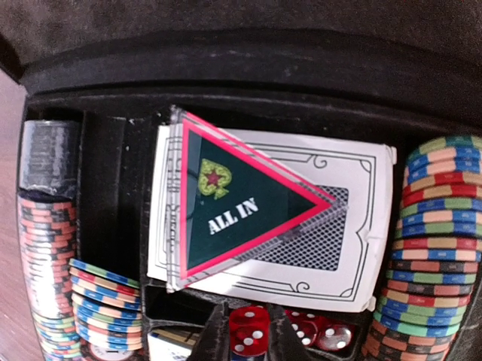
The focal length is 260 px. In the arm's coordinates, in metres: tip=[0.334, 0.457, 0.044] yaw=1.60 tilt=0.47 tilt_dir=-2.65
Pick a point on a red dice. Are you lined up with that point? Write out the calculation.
Red dice: at (248, 321)
Spot straight below the gripper: (248, 315)
Gap right in the picture ~ 0.004 m
Gap up in the picture ~ 0.007 m (measured parallel to the ground, though from here the point appears below the landing spot)
Picture right, in the arm's axes = (cos(yaw), sin(yaw)) = (cos(1.60), sin(1.60)) = (-0.029, 1.000)
Picture up, in the arm's axes = (-sin(yaw), cos(yaw)) = (-1.000, -0.029)
Move = gap right * picture right + gap up * picture up = 0.004 * (-0.029, 1.000) + 0.007 * (-1.000, -0.029) = (-0.007, 0.004) m
Goal = tip + move = (0.334, 0.457) + (-0.007, 0.004) = (0.327, 0.461) m
Distance to move = sqrt((-0.007)**2 + 0.004**2) = 0.008 m
Lined up (within 0.02 m)? 0.008 < 0.02, so yes
